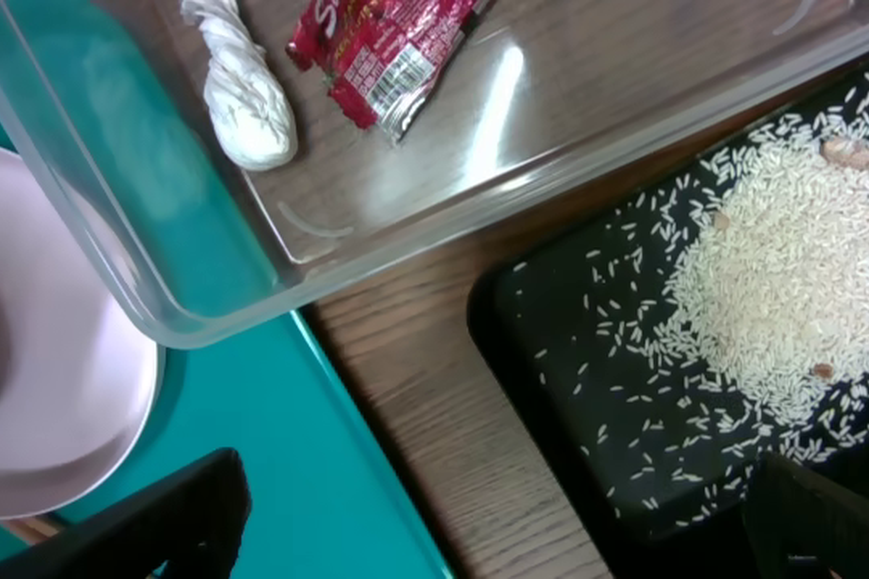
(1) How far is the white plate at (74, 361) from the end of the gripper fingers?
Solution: Roughly 27.3 centimetres.
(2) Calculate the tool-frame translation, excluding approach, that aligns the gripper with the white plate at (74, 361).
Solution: Left by 21.5 centimetres / down by 7.3 centimetres.
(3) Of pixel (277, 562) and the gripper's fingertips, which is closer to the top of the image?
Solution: The gripper's fingertips.
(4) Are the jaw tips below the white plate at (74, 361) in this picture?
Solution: Yes.
